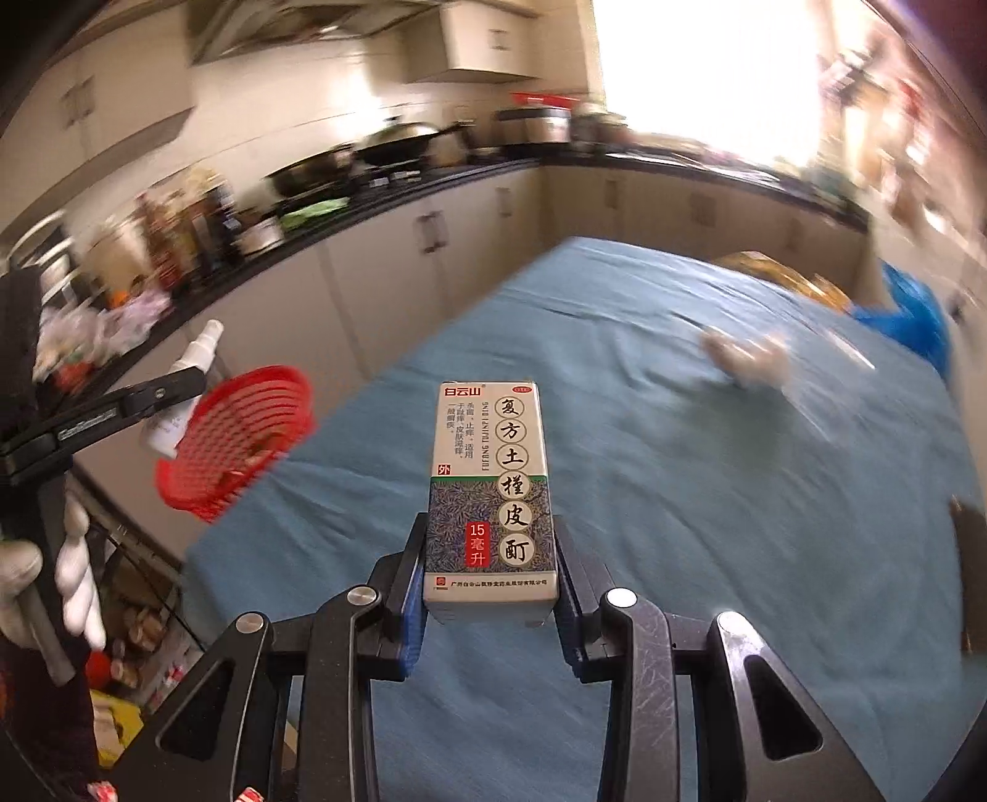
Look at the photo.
Q1. Find the true width of the box.
A1. 34 millimeters.

Q2. Next: the table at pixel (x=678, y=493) or the box, which is closer to the camera?
A2. The box.

